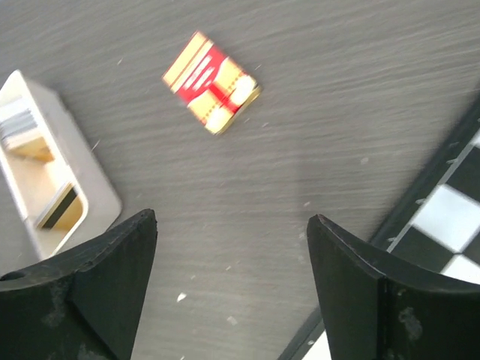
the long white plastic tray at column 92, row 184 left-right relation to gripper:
Left
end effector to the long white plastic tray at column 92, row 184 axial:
160 mm
